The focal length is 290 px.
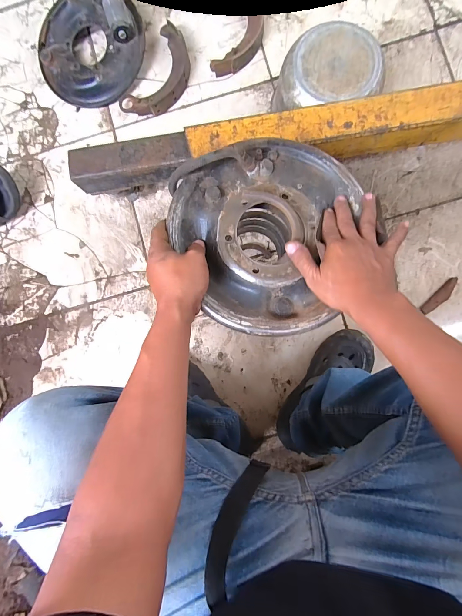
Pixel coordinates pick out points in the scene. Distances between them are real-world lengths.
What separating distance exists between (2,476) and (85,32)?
95.3cm

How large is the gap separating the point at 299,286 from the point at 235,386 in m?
0.365

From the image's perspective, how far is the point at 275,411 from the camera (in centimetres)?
66.2

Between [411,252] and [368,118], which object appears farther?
[411,252]

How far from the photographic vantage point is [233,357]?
0.677 meters

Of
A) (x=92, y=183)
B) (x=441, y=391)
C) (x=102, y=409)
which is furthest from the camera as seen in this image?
(x=92, y=183)

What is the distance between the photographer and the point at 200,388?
0.627m

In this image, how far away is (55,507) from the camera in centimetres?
24.7

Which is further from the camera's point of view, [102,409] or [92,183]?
[92,183]

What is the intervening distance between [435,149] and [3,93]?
3.452ft

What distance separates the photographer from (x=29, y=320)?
0.719 meters

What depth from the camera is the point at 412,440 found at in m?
0.314

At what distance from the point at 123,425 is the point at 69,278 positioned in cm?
57.3

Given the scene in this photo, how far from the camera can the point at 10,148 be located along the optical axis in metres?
0.734

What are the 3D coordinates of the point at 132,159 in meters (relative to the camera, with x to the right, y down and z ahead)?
(-0.182, -0.275, 0.546)

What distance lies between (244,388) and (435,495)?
1.391 ft

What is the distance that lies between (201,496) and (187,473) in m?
0.027

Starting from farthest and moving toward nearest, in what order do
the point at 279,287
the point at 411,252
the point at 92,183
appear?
the point at 411,252 → the point at 92,183 → the point at 279,287

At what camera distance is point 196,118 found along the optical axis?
71.1 centimetres

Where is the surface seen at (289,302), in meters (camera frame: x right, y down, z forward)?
(0.076, -0.007, 0.387)

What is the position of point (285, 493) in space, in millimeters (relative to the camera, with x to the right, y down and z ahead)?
(62, 214, 339)

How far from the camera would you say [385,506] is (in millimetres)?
297

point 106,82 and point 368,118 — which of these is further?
point 106,82
